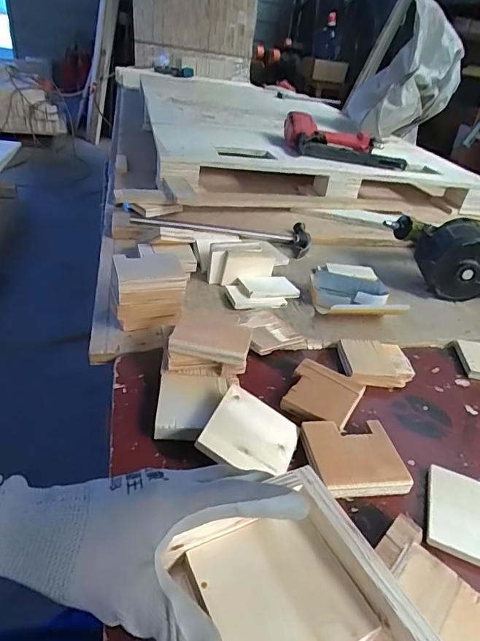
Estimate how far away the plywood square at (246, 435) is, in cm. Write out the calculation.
Opposite edges: (210, 417), (289, 467)
Real span across the line of sight ≈ 9.5 cm
Span in the image = √((289 - 210)² + (467 - 417)²) = 93 px
Focal length ≈ 430 px
Distance from the camera = focal length × real span / span in the image = 430 × 9.5 / 93 = 43.9 cm
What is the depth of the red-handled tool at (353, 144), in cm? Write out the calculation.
Opposite edges: (283, 126), (405, 169)
Real span across the line of sight ≈ 36.8 cm
Span in the image = √((405 - 283)² + (169 - 126)²) = 129 px
Distance from the camera = focal length × real span / span in the image = 430 × 36.8 / 129 = 122.7 cm
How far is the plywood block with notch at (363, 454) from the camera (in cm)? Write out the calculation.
Opposite edges: (302, 423), (410, 490)
Real span across the line of sight ≈ 13.1 cm
Span in the image = √((410 - 302)² + (490 - 423)²) = 127 px
Distance from the camera = focal length × real span / span in the image = 430 × 13.1 / 127 = 44.4 cm
